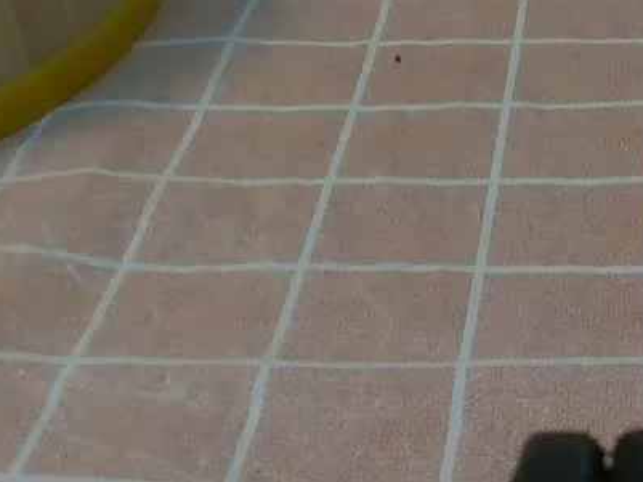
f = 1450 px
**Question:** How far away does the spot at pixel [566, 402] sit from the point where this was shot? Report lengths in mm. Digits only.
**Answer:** 339

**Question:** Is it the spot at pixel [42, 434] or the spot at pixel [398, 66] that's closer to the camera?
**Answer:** spot at pixel [42, 434]

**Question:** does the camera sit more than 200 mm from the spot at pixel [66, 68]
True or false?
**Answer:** True.

